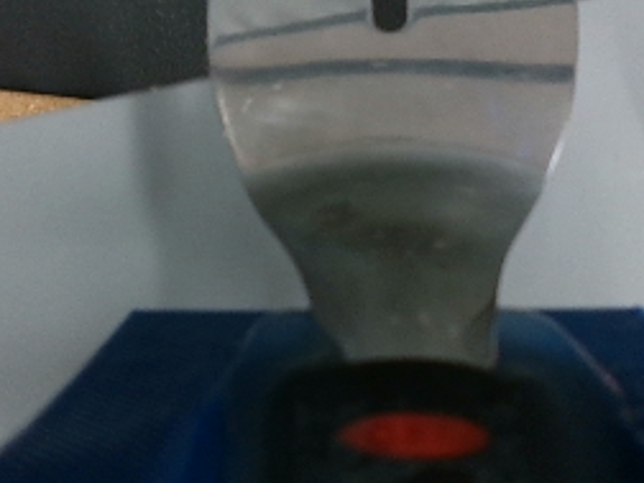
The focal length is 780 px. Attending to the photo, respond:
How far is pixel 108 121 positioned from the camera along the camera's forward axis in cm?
13.6

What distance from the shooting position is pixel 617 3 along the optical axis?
0.514 ft

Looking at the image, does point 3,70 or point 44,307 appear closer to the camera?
point 44,307

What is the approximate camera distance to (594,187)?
5.42 inches

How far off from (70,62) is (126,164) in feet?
0.969

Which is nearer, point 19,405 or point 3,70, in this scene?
point 19,405

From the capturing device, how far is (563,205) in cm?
13.6

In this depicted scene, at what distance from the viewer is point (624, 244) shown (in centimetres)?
13.3

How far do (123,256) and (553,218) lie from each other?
7.2 cm

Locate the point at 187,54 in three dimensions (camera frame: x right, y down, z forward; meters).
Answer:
(-0.068, -0.094, 0.392)

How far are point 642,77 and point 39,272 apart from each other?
0.374 feet

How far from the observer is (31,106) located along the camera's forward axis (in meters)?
0.418

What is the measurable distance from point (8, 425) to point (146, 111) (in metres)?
0.056

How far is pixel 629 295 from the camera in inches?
5.08

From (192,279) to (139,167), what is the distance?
2.3cm

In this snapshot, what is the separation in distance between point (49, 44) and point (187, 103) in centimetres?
28.3

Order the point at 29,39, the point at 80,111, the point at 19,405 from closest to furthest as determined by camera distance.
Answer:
1. the point at 19,405
2. the point at 80,111
3. the point at 29,39

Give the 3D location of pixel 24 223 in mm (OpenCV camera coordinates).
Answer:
(-48, -3, 127)

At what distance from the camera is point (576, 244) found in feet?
0.435

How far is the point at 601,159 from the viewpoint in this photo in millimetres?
140

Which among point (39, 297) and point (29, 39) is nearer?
point (39, 297)

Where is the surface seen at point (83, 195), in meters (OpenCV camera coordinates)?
(-0.040, -0.008, 0.130)

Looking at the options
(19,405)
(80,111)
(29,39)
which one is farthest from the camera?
(29,39)
